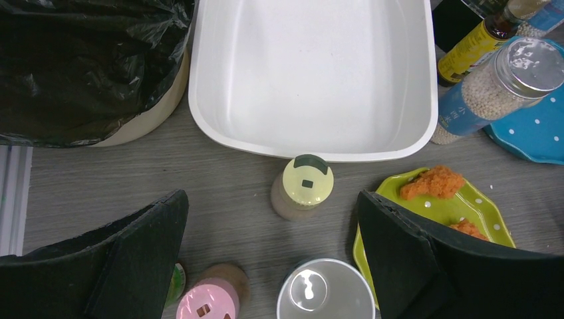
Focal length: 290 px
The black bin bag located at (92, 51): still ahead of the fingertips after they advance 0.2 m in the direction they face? No
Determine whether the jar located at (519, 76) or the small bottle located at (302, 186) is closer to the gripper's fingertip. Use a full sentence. Looking at the jar located at (519, 76) and the small bottle located at (302, 186), the one closer to the robot's fingers is the small bottle.
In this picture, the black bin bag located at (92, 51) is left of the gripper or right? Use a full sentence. The black bin bag located at (92, 51) lies to the gripper's left.
